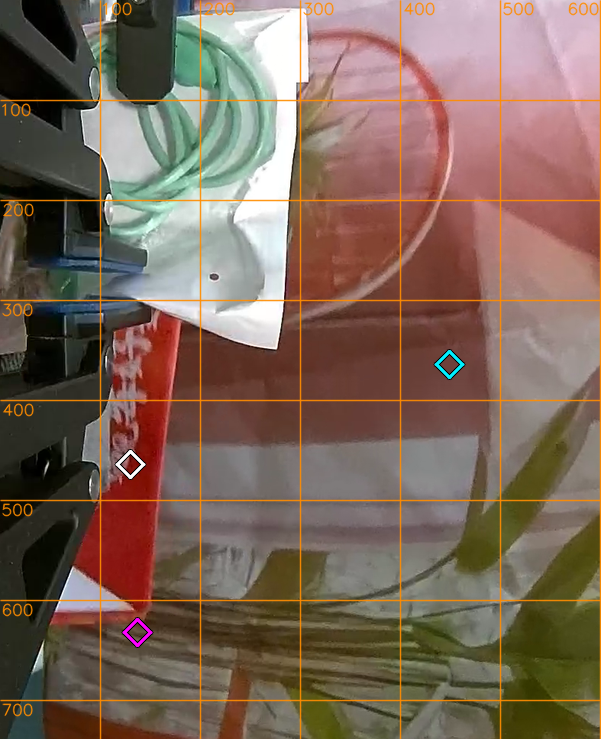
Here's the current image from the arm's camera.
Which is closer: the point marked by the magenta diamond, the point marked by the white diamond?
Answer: the point marked by the white diamond
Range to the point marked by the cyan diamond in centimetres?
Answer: 48.7 centimeters
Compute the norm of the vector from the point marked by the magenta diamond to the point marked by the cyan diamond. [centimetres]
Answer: 37.6 centimeters
